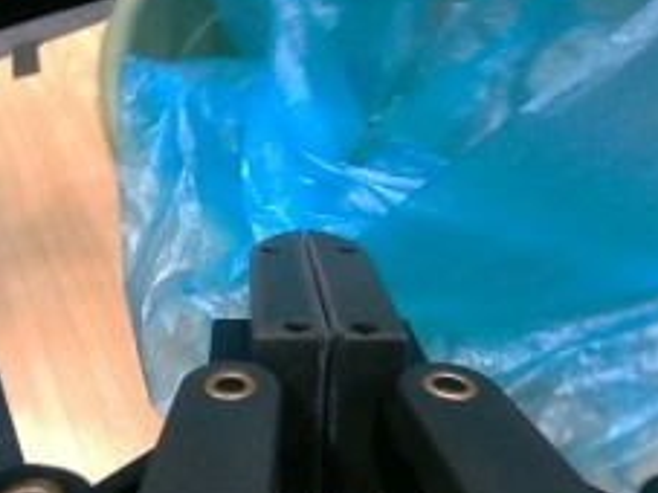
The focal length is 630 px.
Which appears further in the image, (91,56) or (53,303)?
(91,56)

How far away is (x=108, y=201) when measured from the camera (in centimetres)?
39.6

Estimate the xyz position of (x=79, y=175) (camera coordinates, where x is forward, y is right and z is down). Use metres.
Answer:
(0.411, -0.169, -0.049)

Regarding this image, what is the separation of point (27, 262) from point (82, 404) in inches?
4.22

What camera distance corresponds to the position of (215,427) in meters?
0.063

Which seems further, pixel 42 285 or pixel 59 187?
pixel 59 187

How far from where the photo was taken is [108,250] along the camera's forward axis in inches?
14.56

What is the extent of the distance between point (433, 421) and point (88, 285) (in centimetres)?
32.4

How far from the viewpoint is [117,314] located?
1.120 ft

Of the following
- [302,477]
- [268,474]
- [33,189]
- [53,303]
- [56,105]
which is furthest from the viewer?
[56,105]

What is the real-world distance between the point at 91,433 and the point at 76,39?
0.356 meters

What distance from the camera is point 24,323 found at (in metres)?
0.337

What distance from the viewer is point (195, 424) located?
0.063 meters

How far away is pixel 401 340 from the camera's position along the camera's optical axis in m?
0.080

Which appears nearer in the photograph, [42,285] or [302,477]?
[302,477]

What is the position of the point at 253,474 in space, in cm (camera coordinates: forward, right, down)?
(5.7, -0.7, 2.1)

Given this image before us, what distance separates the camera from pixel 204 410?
6.6 cm

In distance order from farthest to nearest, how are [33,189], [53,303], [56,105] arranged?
[56,105]
[33,189]
[53,303]

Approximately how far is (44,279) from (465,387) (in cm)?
33.6

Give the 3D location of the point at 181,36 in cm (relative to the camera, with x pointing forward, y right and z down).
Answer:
(20.0, -4.8, -6.8)

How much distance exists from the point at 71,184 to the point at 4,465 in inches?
7.31

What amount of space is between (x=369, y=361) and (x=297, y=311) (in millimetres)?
12

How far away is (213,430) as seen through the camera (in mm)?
63
